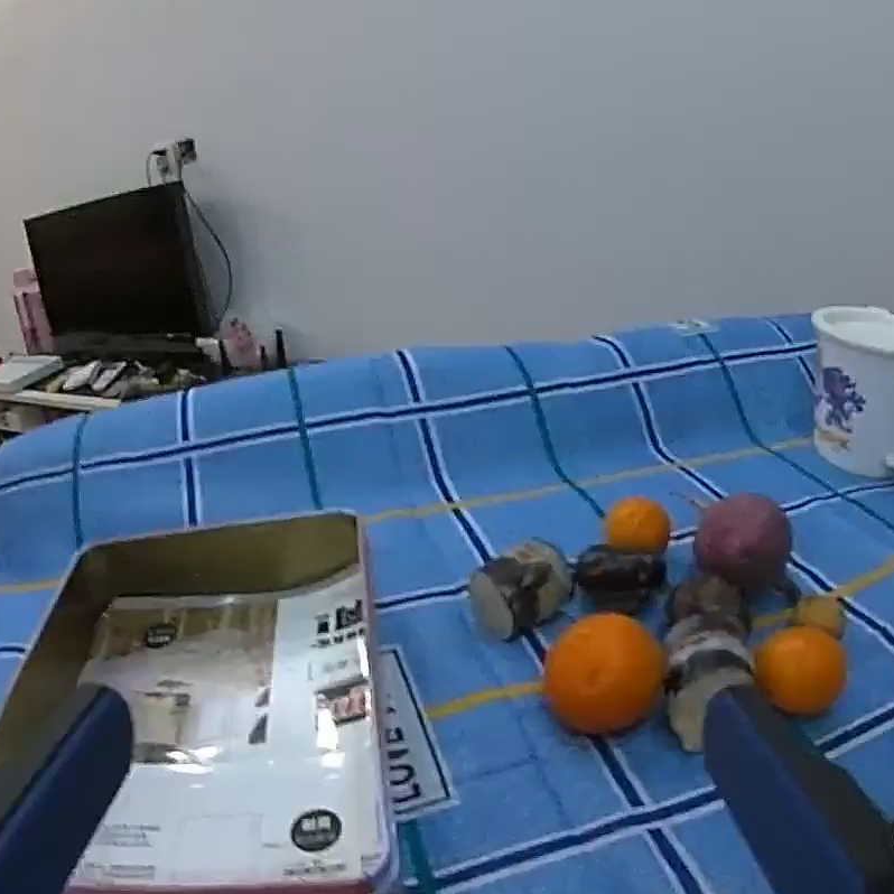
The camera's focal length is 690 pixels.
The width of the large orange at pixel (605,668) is 0.047 m.
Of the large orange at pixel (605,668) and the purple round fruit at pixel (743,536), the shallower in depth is the large orange.
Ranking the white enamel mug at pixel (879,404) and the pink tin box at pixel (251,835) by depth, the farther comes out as the white enamel mug.
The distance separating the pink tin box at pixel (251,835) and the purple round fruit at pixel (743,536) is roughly 0.242 m.
